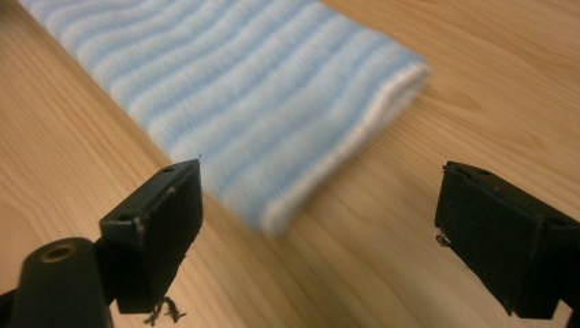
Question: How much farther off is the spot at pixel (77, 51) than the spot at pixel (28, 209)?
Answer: Depth difference is 1.6 inches.

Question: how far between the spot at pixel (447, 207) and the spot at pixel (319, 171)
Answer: Roughly 2.9 inches.

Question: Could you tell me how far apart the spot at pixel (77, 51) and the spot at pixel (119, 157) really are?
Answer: I'd say 3.5 inches.

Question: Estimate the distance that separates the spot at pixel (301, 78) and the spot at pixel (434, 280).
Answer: It's about 5.1 inches.

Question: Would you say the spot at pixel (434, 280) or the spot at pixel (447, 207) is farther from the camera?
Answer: That's the spot at pixel (434, 280).

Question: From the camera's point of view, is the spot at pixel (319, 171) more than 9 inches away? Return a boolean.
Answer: False

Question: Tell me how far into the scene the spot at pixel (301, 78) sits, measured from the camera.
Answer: Estimated at 7.2 inches.

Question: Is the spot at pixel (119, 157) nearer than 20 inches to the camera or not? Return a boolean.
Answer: True

